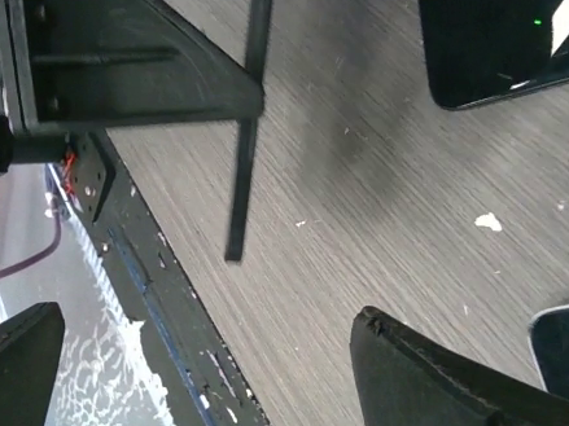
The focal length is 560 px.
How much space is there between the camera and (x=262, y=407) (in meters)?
0.349

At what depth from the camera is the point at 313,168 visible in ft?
0.980

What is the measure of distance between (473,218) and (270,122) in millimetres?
132

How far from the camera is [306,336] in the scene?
312mm

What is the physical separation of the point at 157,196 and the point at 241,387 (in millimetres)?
160

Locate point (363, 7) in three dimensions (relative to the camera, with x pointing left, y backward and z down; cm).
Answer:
(-3.5, -26.6, -9.3)

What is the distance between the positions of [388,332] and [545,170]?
121 mm

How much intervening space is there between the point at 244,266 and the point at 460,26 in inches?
7.36

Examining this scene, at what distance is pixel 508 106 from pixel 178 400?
32.0cm

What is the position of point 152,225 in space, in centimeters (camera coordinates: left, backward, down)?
(10.5, -43.7, 1.0)

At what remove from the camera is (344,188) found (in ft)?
0.928

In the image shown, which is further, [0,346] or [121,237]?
[121,237]

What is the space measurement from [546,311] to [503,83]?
0.269ft

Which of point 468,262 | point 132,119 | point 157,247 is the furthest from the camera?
point 157,247

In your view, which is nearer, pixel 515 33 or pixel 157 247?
pixel 515 33

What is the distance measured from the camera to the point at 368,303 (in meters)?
0.278

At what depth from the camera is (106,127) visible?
0.193m

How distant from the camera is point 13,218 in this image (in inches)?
29.17

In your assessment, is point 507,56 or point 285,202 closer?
point 507,56

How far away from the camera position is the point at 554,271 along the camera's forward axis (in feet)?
0.693

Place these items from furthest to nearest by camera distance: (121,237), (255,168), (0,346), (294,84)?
1. (121,237)
2. (255,168)
3. (294,84)
4. (0,346)

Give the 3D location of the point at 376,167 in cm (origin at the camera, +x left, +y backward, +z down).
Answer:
(-4.1, -26.7, -2.1)

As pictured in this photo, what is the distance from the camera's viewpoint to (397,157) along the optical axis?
0.259 metres
